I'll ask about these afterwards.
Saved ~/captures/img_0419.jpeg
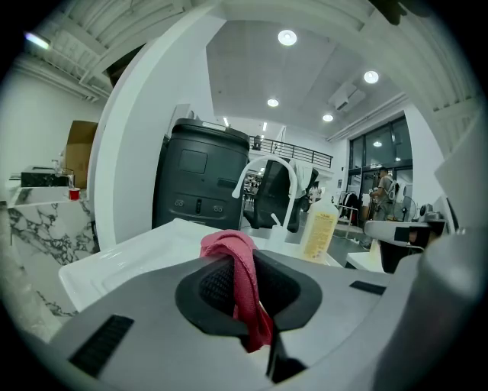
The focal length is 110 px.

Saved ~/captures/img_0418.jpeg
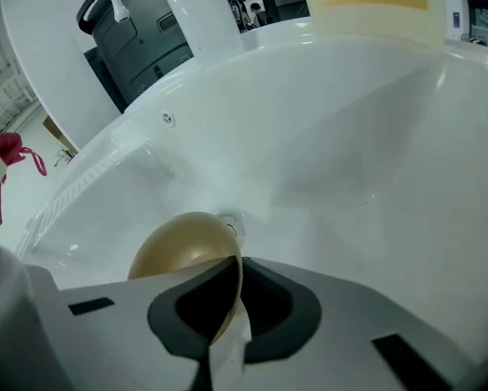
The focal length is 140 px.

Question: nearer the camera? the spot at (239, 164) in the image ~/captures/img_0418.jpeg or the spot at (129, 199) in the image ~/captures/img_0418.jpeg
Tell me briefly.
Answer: Looks like the spot at (239, 164) in the image ~/captures/img_0418.jpeg.

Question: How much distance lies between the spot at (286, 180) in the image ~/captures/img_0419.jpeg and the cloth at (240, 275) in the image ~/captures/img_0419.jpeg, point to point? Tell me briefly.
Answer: Just about 922 millimeters.

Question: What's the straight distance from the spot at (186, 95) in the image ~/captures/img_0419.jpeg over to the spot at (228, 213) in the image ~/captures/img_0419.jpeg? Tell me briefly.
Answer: Around 2303 millimeters, point to point.

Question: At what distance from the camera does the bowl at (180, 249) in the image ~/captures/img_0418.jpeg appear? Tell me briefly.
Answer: Somewhere near 135 millimeters.

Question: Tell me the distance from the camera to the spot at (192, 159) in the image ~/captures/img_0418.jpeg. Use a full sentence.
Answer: The camera is 193 millimeters from the spot at (192, 159) in the image ~/captures/img_0418.jpeg.

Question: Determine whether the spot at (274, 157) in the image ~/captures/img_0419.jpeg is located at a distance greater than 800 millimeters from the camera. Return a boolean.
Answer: False

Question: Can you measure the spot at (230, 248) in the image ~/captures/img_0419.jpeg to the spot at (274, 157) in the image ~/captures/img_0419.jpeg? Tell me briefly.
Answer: They're about 377 millimeters apart.

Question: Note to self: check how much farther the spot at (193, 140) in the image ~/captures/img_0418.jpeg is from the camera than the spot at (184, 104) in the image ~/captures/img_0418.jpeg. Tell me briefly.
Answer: 33 millimeters.

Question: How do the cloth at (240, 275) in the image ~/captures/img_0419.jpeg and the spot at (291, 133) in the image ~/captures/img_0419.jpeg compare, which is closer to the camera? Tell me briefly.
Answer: Pretty sure it's the cloth at (240, 275) in the image ~/captures/img_0419.jpeg.

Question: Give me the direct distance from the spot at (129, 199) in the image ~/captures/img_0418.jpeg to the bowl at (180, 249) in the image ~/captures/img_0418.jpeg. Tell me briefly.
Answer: ~152 millimeters

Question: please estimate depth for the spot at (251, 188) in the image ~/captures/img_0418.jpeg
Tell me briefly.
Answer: Roughly 178 millimeters from the viewpoint.

